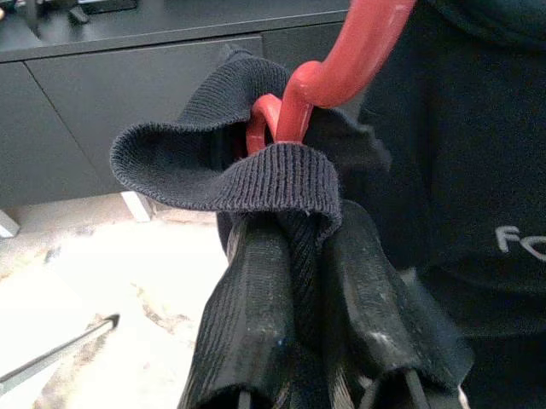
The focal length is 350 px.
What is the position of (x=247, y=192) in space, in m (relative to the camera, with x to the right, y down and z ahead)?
(-0.005, -0.002, 0.069)

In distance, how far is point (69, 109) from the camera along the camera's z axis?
608 mm

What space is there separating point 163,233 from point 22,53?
54.9 cm

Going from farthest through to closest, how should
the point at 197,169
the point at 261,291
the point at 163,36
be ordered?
the point at 163,36 → the point at 197,169 → the point at 261,291

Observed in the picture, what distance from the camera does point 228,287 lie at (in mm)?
62

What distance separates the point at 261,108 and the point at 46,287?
1014 mm

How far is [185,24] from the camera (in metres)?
0.528

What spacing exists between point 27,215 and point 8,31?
66.2 cm

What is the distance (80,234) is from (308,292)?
3.530 feet

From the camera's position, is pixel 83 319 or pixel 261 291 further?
pixel 83 319

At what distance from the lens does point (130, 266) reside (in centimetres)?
90.8

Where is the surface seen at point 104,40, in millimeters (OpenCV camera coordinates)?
(-260, -247, 522)

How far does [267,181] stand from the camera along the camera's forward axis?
69 mm

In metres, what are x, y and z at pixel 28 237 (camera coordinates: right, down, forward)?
(-0.716, 0.102, 0.991)

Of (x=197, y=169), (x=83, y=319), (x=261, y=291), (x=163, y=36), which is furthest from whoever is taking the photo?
(x=83, y=319)

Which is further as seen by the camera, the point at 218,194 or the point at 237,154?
the point at 237,154

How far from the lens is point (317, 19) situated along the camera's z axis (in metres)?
0.532

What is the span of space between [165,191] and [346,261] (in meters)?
0.044

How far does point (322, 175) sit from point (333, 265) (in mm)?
18

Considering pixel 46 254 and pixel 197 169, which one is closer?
pixel 197 169

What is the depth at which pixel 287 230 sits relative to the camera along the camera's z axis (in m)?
0.073

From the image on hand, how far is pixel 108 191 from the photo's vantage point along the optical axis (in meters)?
0.775

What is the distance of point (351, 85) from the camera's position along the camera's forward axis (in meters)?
0.061
